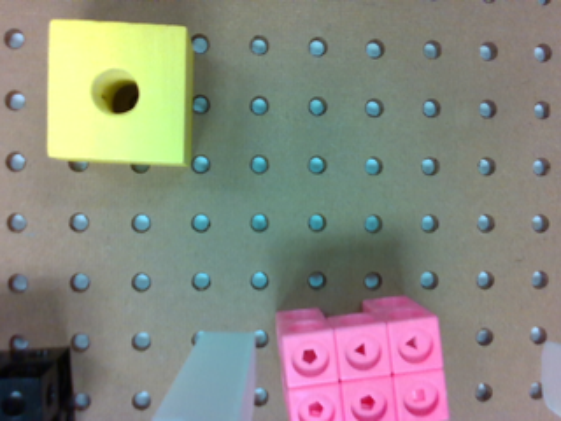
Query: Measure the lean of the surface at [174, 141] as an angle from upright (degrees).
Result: 89
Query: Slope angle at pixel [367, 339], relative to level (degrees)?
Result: 11
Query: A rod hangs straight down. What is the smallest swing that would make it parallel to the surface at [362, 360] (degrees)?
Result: 79
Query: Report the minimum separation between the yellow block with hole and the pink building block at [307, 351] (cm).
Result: 7.2
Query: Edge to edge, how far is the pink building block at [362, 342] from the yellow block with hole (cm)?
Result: 8.1
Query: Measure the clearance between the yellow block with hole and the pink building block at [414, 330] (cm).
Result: 9.4
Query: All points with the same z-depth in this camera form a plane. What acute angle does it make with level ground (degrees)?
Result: 5
